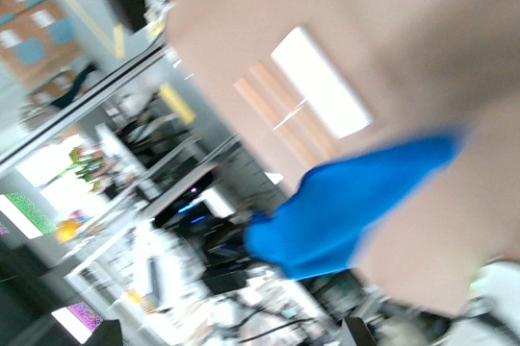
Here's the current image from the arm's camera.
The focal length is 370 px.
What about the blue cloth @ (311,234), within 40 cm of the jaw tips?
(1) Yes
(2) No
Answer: (1) Yes
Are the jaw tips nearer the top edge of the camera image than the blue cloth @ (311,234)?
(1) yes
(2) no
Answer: (2) no
